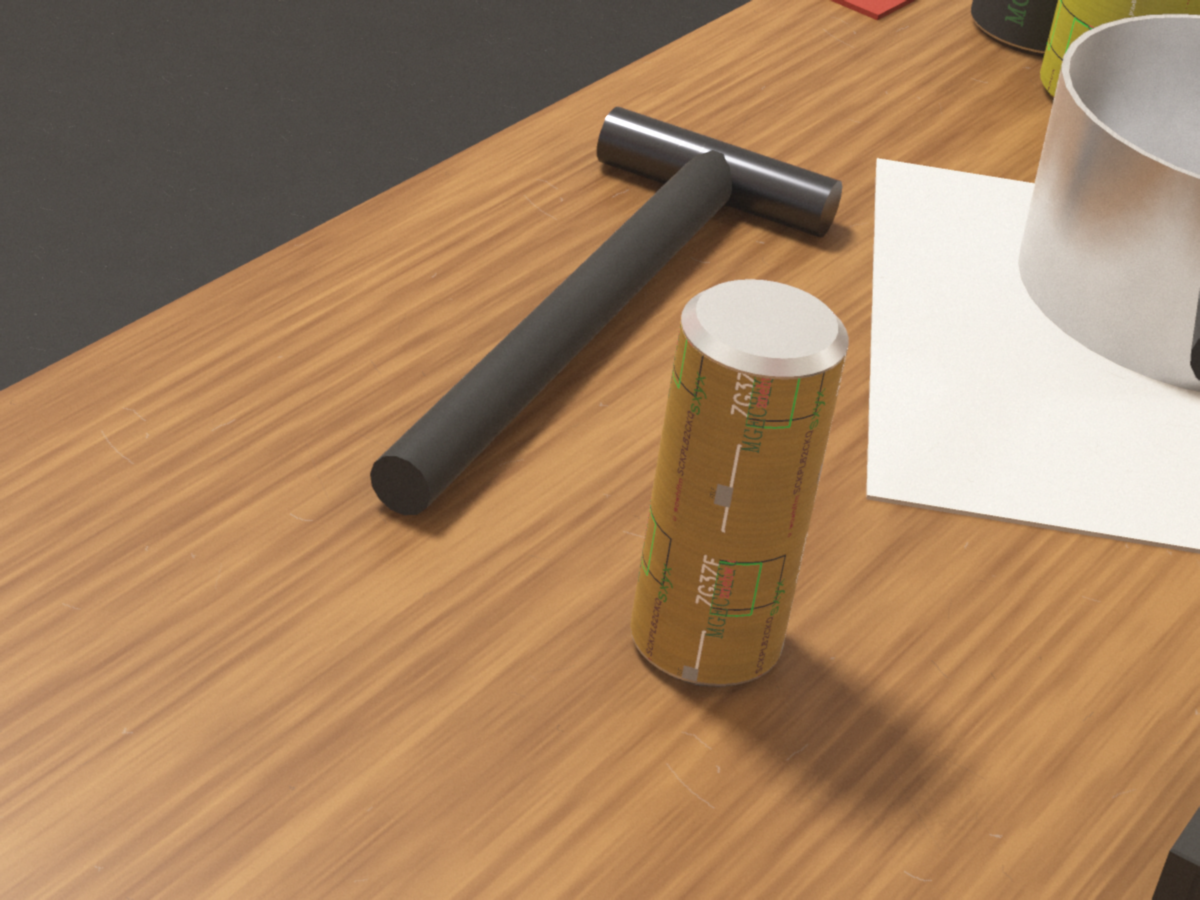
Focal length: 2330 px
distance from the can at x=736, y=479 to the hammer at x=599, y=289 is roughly 23 centimeters
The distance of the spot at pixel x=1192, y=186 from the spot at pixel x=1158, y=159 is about 2 centimeters.
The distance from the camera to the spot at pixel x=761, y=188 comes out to 103 centimeters.
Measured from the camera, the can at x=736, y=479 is 73 centimeters away.
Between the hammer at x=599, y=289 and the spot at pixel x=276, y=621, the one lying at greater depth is the hammer at x=599, y=289.
